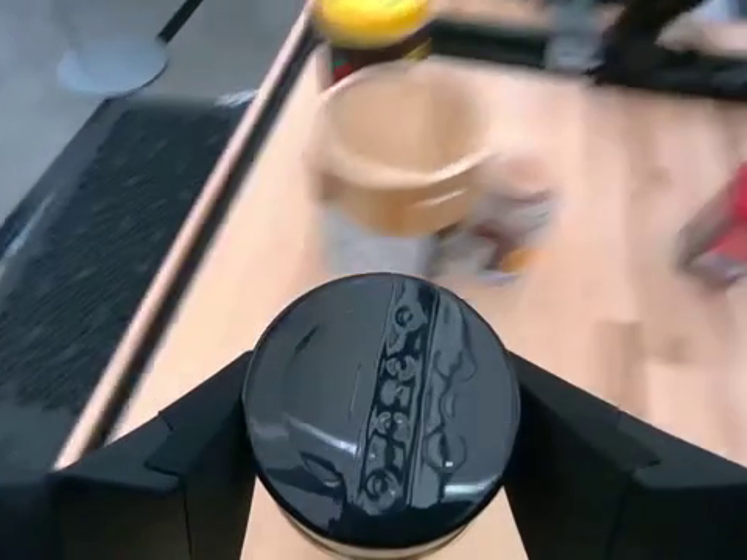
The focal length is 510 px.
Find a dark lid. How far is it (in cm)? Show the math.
Location: (378, 395)
Edges: (297, 301), (466, 526)
Size in pixels = sqrt((466 - 297)^2 + (526 - 301)^2) = 281 px
Real size ≈ 4.4 cm
Distance = focal length * real size / size in pixels = 510 * 4.4 / 281 = 8.0 cm
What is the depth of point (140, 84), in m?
1.765
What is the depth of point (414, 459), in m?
0.074
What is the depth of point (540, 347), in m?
0.399
